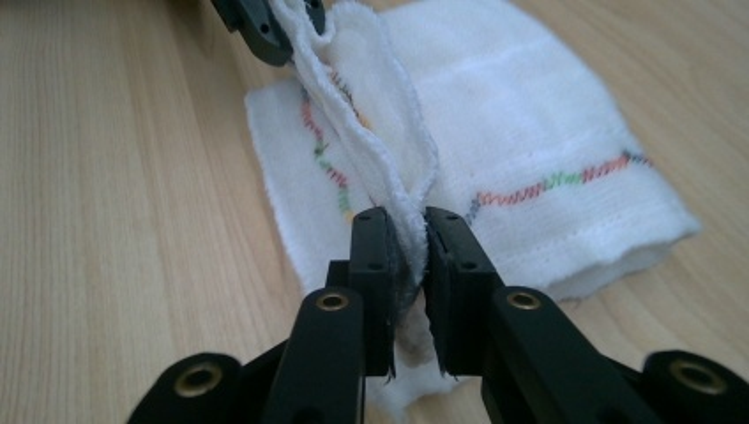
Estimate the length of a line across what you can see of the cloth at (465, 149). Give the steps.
Real size: about 15.3 cm
Endpoints: (257, 149), (642, 149)
Size in the image = 642 - 257 = 385 px
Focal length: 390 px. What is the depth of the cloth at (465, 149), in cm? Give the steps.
Distance = focal length * real size / size in the image = 390 * 15.3 / 385 = 15.5 cm
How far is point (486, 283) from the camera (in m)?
0.072
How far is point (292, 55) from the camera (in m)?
0.132
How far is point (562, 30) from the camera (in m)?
0.215
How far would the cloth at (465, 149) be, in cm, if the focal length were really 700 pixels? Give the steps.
Distance = focal length * real size / size in the image = 700 * 15.3 / 385 = 27.8 cm
